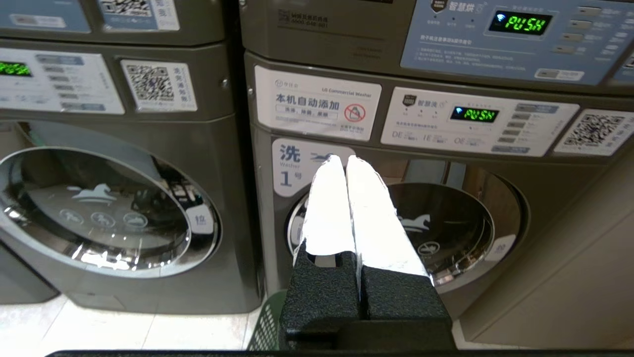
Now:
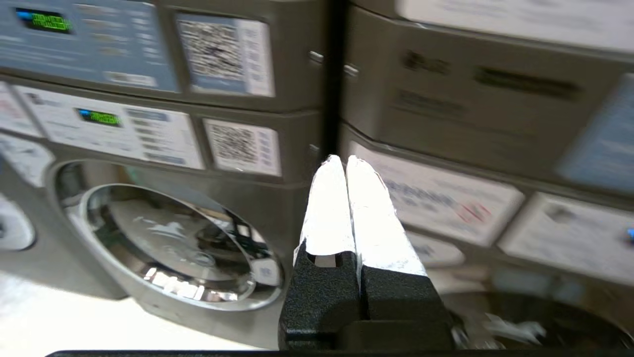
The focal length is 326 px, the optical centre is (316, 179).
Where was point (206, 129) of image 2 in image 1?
[123, 71]
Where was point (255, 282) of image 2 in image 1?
[191, 235]
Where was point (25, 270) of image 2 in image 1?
out of view
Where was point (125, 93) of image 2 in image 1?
[34, 38]
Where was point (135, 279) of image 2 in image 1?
[65, 262]
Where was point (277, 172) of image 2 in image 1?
[195, 108]
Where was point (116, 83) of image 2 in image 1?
[23, 27]
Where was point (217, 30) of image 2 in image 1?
out of view
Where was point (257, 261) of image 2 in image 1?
[191, 208]
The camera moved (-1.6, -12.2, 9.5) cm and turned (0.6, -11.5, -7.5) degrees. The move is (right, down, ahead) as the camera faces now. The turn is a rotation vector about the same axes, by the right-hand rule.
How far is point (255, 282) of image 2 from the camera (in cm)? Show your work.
Same point in image 1: (191, 235)
Lens distortion: small
Without the rotation = (191, 235) rotated by (-0.6, 11.5, 7.5) degrees = (255, 224)
Disparity in y = 224 - 282 = -58 px
Pixels from centre = 224 - 179 = 45 px
Depth = (focal length * move down - pixels from centre * move ahead) / disparity = (326 * (-12.2) - 45 * 9.5) / (-58) = (-3977.2 - 427.5) / (-58) = -4404.7 / (-58) = 75.9 cm
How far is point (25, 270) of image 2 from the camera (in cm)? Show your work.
Same point in image 1: out of view, so can't triangulate
Depth ≈ 118.5 cm
